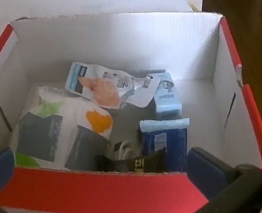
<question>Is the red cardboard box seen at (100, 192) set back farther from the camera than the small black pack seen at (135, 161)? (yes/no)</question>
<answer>No.</answer>
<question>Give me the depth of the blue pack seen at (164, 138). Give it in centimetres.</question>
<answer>~28.4 cm.</answer>
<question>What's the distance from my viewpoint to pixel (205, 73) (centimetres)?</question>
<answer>~38.9 cm.</answer>
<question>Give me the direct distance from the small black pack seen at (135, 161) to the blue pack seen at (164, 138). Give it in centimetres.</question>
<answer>~4.1 cm.</answer>
